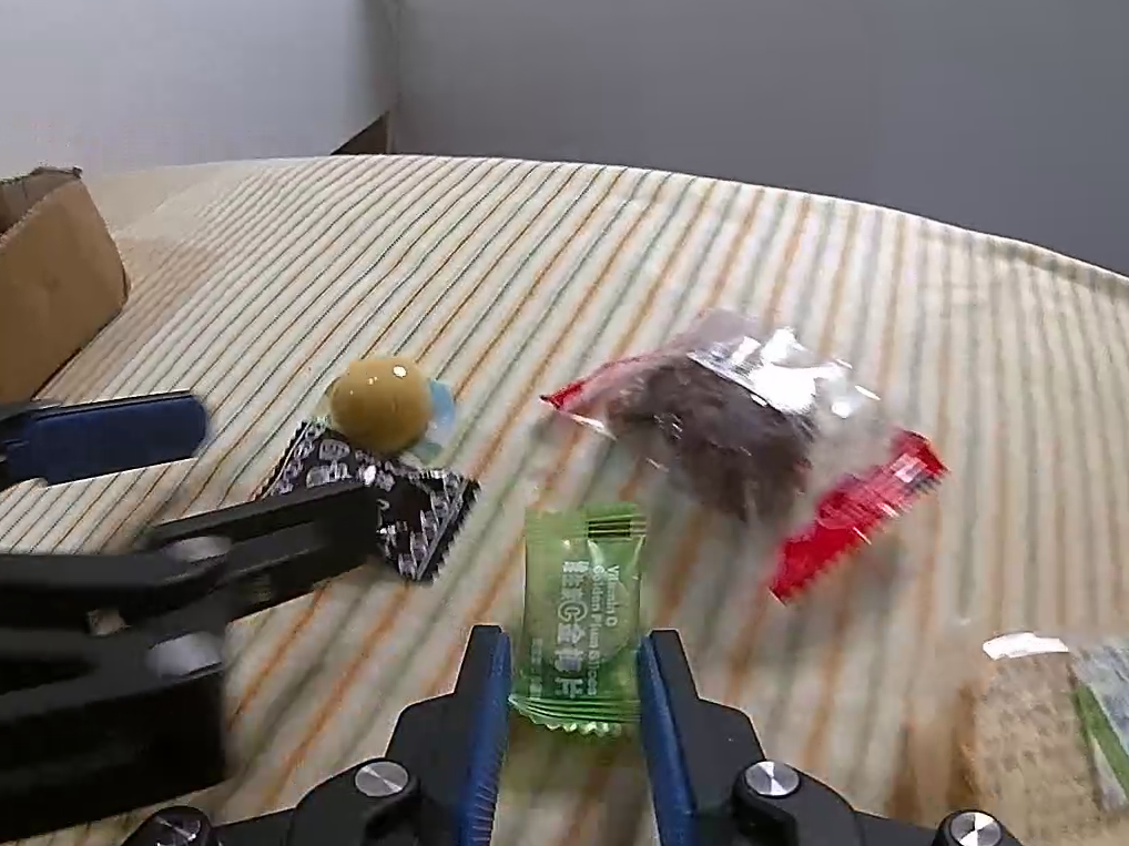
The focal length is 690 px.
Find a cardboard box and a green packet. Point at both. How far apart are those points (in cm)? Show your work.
Cardboard box: pixel (10, 282), depth ≈ 18.2 cm
Green packet: pixel (583, 557), depth ≈ 13.3 cm
Offset in the image plane ≈ 22.5 cm
Depth offset = 18.2 - 13.3 = 4.9 cm
Straight-line distance = √(offset in the image plane² + depth offset²) = √(22.5² + 4.9²) = 23.0 cm
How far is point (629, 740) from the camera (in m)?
0.122
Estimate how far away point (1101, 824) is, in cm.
6.9
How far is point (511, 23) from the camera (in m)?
0.597
